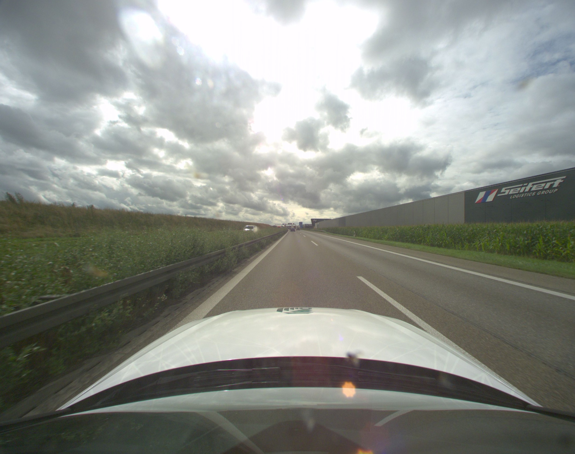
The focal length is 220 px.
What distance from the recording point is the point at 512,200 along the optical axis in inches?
2249

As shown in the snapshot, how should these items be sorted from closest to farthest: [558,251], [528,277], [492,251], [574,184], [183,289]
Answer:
[183,289] → [528,277] → [558,251] → [492,251] → [574,184]

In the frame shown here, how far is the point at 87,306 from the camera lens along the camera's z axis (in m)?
2.79

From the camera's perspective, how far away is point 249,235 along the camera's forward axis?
1424 cm

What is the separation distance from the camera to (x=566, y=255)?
33.1 ft

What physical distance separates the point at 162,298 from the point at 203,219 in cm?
6558

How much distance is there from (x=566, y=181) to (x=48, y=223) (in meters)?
87.8

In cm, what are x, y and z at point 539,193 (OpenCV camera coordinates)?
(5886, -758, 5100)

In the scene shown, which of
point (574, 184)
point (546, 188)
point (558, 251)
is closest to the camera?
point (558, 251)

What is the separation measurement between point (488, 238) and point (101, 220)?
41.8 m

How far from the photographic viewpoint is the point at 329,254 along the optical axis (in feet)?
39.5

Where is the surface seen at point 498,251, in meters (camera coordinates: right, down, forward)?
(12.66, 1.57, 13.17)

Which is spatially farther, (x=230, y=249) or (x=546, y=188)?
(x=546, y=188)

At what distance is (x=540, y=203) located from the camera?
5092 cm

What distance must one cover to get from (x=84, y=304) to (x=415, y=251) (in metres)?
15.4

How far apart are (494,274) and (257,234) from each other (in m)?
12.6

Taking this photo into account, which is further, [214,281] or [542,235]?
[542,235]

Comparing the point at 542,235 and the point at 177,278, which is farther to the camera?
the point at 542,235

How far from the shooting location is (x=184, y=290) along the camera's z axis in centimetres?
496

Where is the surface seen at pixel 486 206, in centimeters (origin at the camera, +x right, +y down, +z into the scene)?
(5875, -558, 6474)

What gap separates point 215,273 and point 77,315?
4.64 metres

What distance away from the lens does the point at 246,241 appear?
12284mm

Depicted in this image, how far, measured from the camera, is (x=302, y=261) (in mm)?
9700
